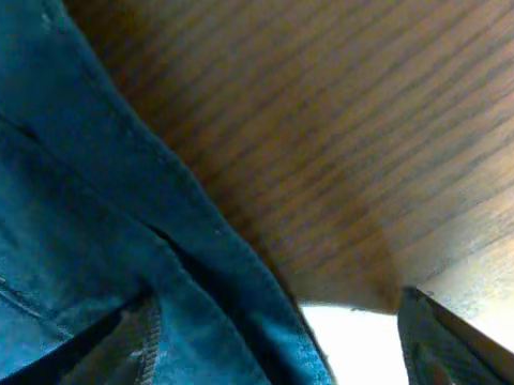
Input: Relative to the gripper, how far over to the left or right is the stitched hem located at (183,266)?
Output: left: 24 mm
